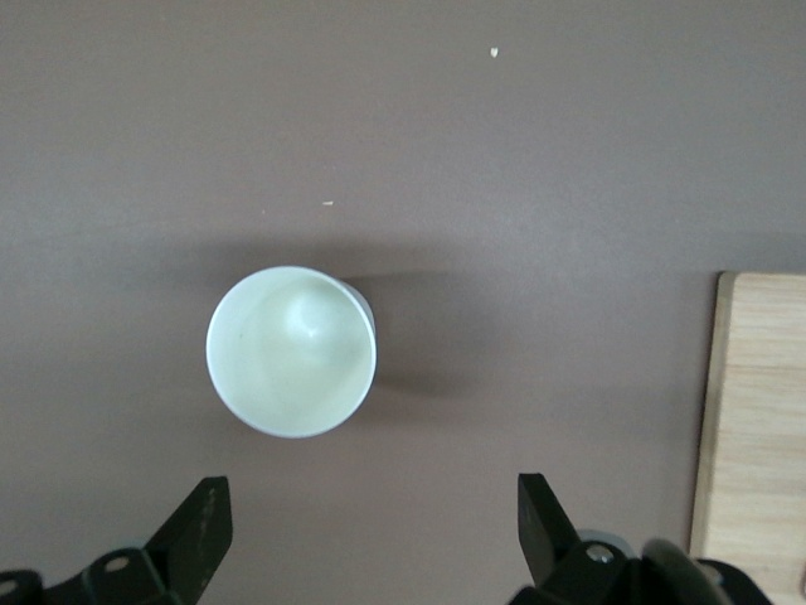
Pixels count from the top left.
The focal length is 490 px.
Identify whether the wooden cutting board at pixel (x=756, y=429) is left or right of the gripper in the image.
Should be right.
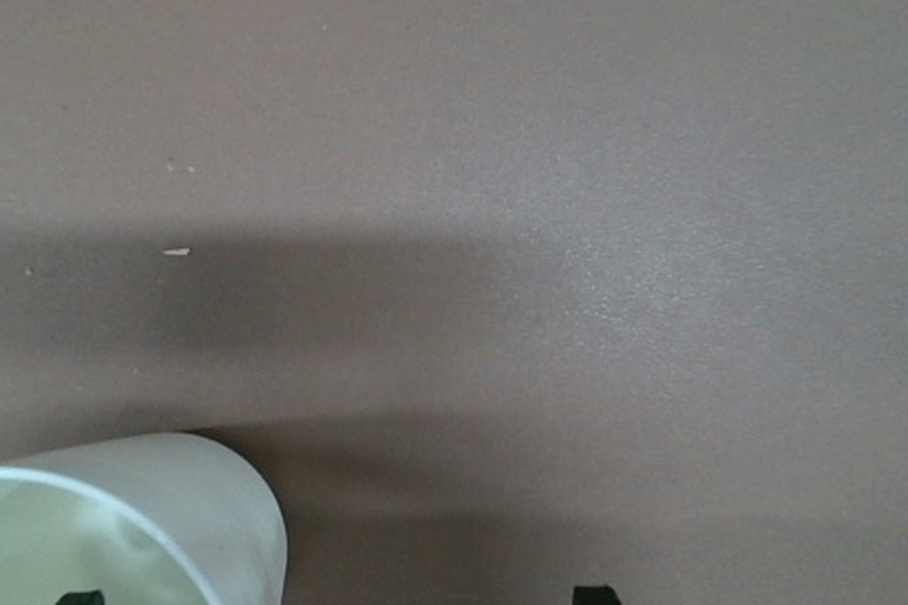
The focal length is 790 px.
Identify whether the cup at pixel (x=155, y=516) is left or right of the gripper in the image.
Should be left.
